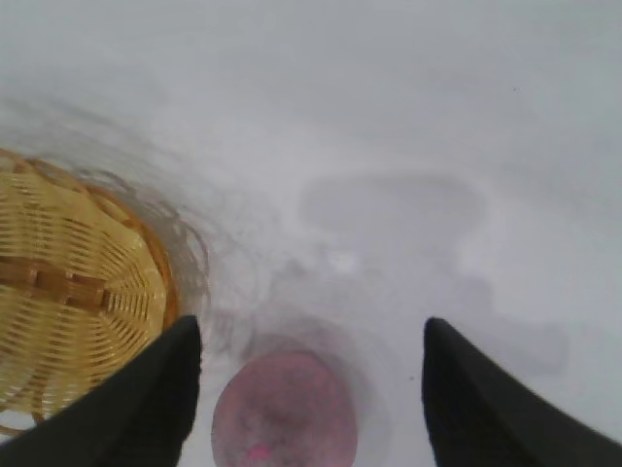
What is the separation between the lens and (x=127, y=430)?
7.7cm

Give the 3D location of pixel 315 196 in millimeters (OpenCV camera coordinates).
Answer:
(1, -13, 239)

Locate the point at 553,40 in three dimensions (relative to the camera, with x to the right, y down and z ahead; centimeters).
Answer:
(10.8, -8.2, 22.6)

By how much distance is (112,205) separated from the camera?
215 mm

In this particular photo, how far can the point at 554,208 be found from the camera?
0.222 metres

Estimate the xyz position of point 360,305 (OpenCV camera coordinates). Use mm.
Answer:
(22, 38, 234)

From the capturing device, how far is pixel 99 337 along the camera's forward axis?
243mm

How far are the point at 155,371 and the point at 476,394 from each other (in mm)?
58

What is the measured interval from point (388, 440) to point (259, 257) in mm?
103

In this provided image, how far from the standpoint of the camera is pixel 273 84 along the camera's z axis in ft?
0.804

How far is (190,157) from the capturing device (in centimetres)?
25.0

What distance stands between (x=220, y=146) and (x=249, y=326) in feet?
0.294

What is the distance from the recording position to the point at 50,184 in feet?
0.726

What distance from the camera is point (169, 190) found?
251 mm

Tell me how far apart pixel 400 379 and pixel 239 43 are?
179 millimetres

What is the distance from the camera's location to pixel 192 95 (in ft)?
0.823

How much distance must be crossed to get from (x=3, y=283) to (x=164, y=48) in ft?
0.480

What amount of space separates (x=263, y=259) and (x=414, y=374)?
0.289ft
